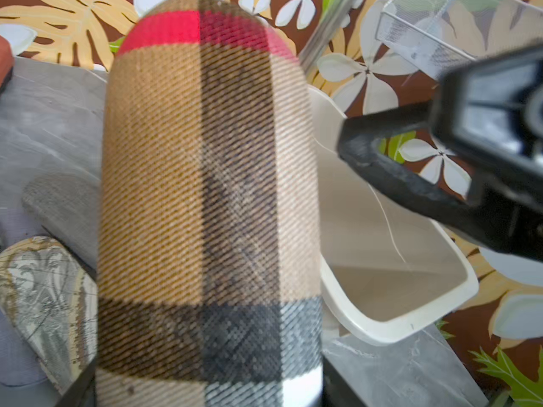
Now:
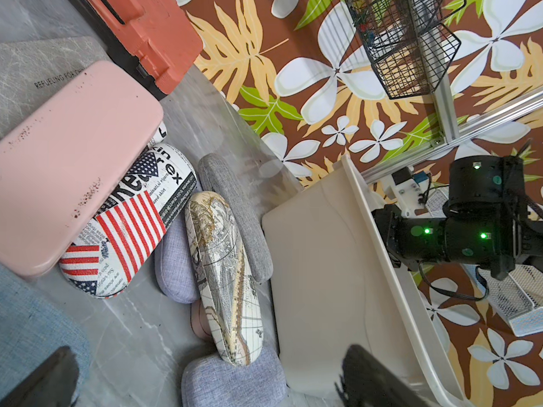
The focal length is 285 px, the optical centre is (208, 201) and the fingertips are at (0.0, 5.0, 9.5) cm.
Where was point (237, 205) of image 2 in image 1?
[77, 227]
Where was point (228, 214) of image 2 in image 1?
[47, 257]
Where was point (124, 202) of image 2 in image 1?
out of view
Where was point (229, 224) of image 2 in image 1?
[46, 273]
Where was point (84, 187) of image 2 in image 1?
out of view
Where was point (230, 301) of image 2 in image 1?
[66, 369]
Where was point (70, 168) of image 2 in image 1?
out of view
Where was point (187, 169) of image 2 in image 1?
out of view
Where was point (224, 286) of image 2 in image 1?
[52, 357]
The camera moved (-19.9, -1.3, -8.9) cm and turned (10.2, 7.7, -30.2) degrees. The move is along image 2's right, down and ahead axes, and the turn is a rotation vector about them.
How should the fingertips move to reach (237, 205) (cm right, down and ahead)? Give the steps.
Same point in image 1: (77, 227)
Lens distortion: small
Without the rotation = (77, 227) rotated by (-10.2, -7.7, 30.2) degrees = (19, 194)
Disparity in x = 19 - 237 = -218 px
Pixels from centre = 19 - 208 = -189 px
Depth = (focal length · move right - pixels from centre · move ahead) / disparity = (285 · (-19.9) - (-189) · (-8.9)) / (-218) = (-5671.5 - 1682.1) / (-218) = -7353.6 / (-218) = 33.7 cm
Right of the camera = (x - centre x) · depth / focal length = (237 - 208) · 33.7 / 285 = 3.4 cm
Down from the camera = (y - centre y) · depth / focal length = (205 - 201) · 33.7 / 285 = 0.5 cm
Offset = (right, down, depth) - fingertips = (3.4, 0.5, 33.7) - (0.0, 5.0, 9.5) = (3.4, -4.5, 24.2) cm
Would the fingertips close on that exact spot? no
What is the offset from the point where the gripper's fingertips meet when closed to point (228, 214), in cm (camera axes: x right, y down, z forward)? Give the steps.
Same point in image 1: (47, 257)
Lens distortion: small
Without the rotation = (47, 257) rotated by (-10.2, -7.7, 30.2) degrees = (-33, 205)
Disparity in x = -33 - 228 = -261 px
Pixels from centre = -33 - 208 = -241 px
Depth = (focal length · move right - pixels from centre · move ahead) / disparity = (285 · (-19.9) - (-241) · (-8.9)) / (-261) = (-5671.5 - 2144.9) / (-261) = -7816.4 / (-261) = 29.9 cm
Right of the camera = (x - centre x) · depth / focal length = (228 - 208) · 29.9 / 285 = 2.1 cm
Down from the camera = (y - centre y) · depth / focal length = (214 - 201) · 29.9 / 285 = 1.4 cm
Offset = (right, down, depth) - fingertips = (2.1, 1.4, 29.9) - (0.0, 5.0, 9.5) = (2.1, -3.6, 20.4) cm
Would the fingertips close on that exact spot? no
